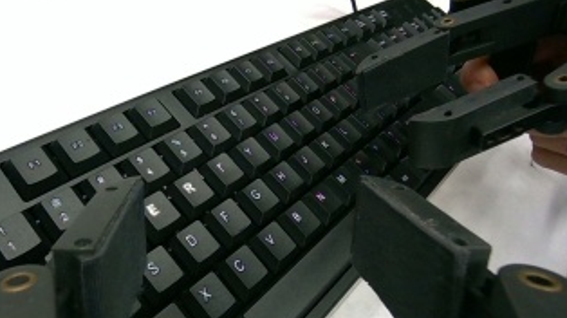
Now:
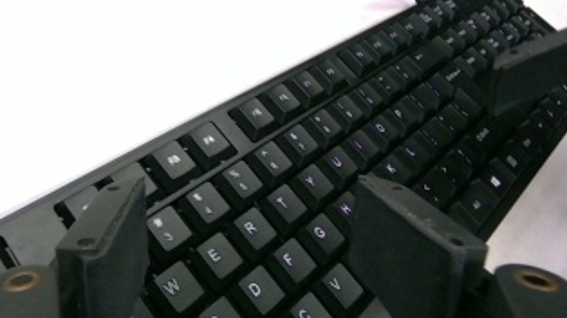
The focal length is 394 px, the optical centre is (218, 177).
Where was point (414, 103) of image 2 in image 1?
[348, 92]
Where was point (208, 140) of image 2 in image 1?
[152, 112]
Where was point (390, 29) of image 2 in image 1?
[328, 31]
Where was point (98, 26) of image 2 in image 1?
[55, 21]
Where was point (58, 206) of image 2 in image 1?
[4, 164]
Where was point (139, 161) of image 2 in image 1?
[86, 128]
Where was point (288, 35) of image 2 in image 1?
[235, 36]
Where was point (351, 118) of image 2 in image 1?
[288, 101]
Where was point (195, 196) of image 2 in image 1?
[138, 159]
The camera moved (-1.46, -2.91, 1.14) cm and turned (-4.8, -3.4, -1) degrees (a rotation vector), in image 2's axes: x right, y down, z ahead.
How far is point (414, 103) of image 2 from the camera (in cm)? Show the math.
In image 1: (348, 92)
Lens distortion: small
Without the rotation = (348, 92) rotated by (4.8, 3.4, 1) degrees = (380, 57)
Parallax in y = 57 - 103 = -46 px
Pixels from centre = 57 - 177 = -120 px
Depth = (focal length * move down - pixels from centre * move ahead) / parallax = (394 * (-2.91) - (-120) * 1.14) / (-46) = (-1146.54 - (-136.8)) / (-46) = -1009.74 / (-46) = 22.0 cm
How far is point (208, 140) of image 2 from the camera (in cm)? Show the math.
In image 1: (152, 112)
Lens distortion: small
Without the rotation = (152, 112) rotated by (4.8, 3.4, 1) degrees = (176, 77)
Parallax in y = 77 - 140 = -63 px
Pixels from centre = 77 - 177 = -100 px
Depth = (focal length * move down - pixels from centre * move ahead) / parallax = (394 * (-2.91) - (-100) * 1.14) / (-63) = (-1146.54 - (-114)) / (-63) = -1032.54 / (-63) = 16.4 cm
